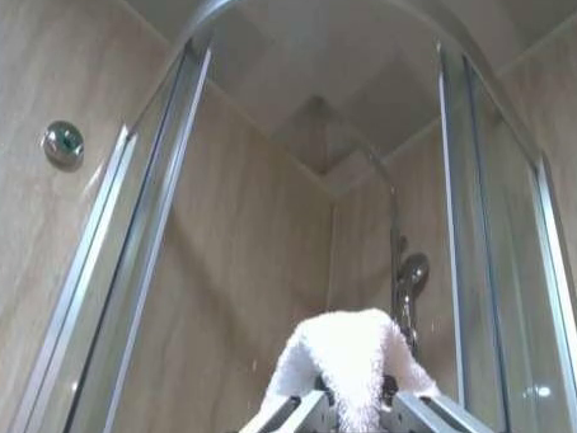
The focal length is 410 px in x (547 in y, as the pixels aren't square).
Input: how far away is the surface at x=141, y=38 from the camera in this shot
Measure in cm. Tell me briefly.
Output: Looks like 147.6 cm.
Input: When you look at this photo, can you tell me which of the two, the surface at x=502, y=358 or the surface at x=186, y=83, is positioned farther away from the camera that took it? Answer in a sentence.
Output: The surface at x=186, y=83 is deeper.
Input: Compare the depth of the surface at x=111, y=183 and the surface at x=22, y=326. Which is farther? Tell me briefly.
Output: The surface at x=111, y=183.
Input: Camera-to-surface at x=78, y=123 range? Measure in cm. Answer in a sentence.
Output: The depth is 124.4 cm.
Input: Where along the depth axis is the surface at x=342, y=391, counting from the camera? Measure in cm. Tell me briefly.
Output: 18.0 cm.
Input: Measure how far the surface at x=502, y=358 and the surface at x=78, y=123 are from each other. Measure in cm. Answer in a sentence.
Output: The distance is about 118.8 cm.
